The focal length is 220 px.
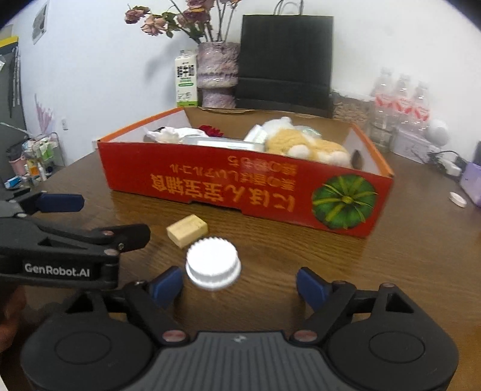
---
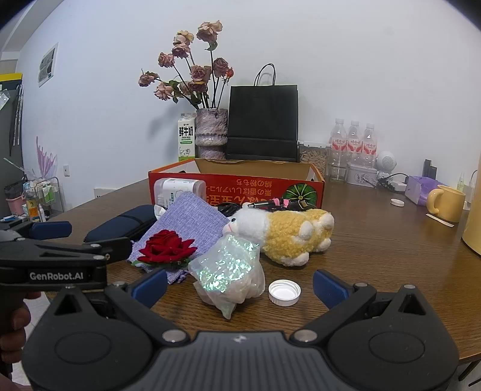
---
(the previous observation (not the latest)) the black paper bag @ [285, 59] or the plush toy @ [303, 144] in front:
plush toy
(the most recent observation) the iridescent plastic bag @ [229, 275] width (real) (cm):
6.1
